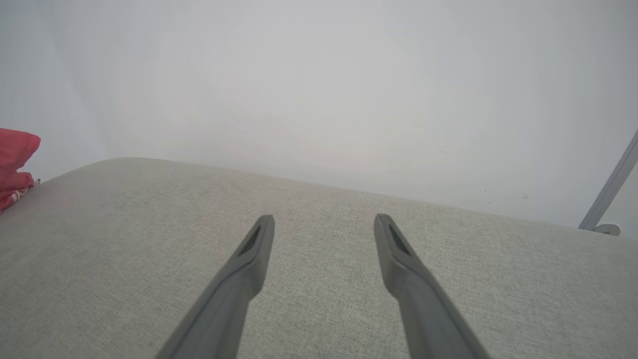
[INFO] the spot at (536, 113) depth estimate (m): 0.37
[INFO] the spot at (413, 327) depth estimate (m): 0.07
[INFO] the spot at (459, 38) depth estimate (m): 0.36
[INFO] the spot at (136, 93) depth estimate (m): 0.63
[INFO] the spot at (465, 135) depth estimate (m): 0.42
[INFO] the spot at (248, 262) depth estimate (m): 0.08
